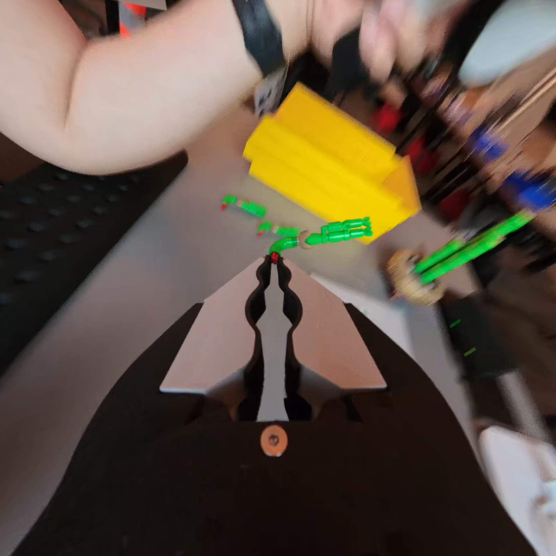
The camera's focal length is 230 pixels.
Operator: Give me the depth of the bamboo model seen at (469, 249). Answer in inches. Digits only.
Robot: 12.4
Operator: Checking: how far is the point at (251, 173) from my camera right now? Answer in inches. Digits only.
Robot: 16.2
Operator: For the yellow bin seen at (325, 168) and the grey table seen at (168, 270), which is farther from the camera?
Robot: yellow bin
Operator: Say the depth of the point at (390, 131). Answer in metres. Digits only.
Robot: 3.831
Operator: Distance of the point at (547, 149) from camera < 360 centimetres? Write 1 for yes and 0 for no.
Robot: 1
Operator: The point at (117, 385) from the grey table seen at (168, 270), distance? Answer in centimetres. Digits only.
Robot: 20.6
